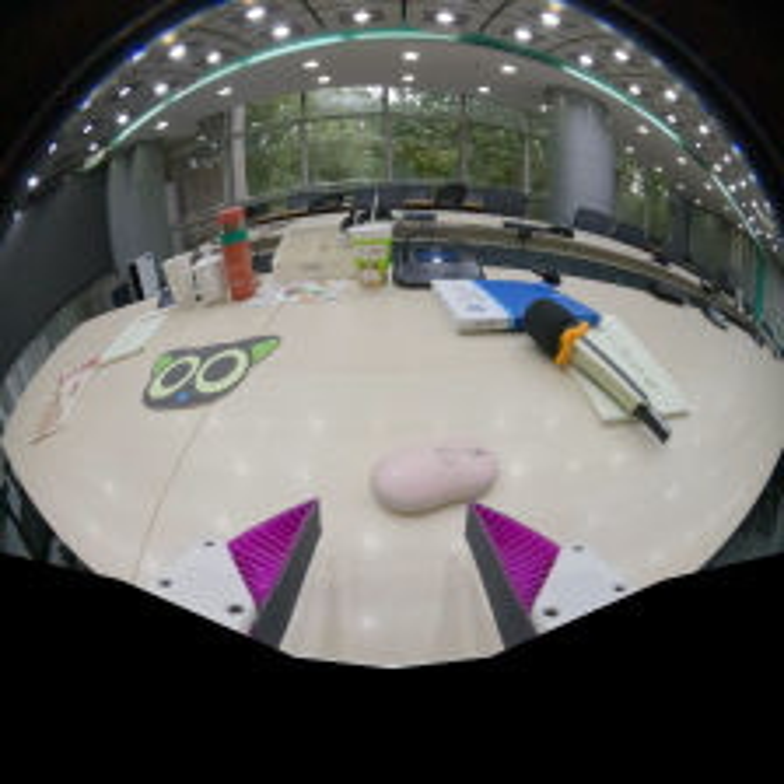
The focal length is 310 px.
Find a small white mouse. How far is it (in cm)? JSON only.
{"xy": [428, 474], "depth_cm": 22.5}
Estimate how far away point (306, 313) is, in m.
0.537
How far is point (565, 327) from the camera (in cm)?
36.0
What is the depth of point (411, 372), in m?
0.381
